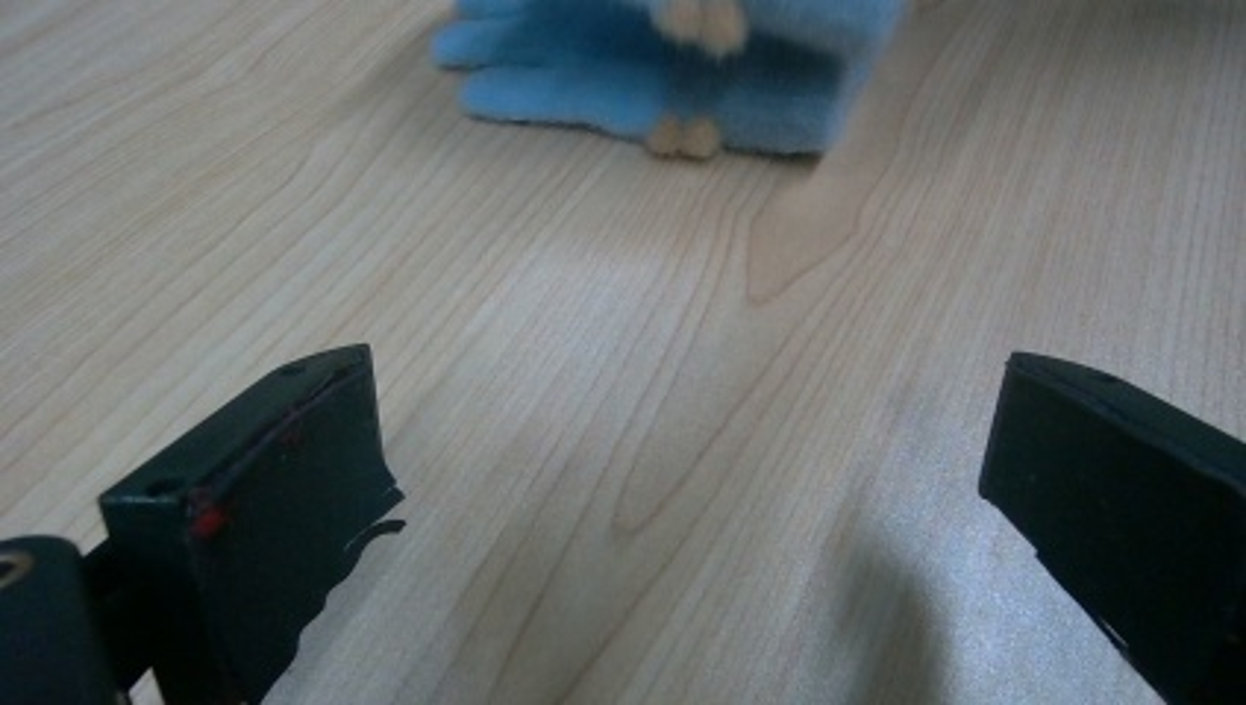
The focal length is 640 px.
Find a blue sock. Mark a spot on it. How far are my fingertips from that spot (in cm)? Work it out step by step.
Where the fingertips would meet: at (677, 395), depth ≈ 11.4 cm
Blue sock: at (589, 80), depth ≈ 17.3 cm
Ahead = object depth - fingertip depth = 17.3 - 11.4 = 5.9 cm
Right of the fingertips ≈ -1.9 cm
Down from the fingertips ≈ -8.2 cm
Distance = √(ahead² + right² + down²) = √(5.9² + (-1.9)² + (-8.2)²) = 10.3 cm
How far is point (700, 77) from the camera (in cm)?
16.3
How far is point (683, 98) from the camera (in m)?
0.164
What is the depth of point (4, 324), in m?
0.151
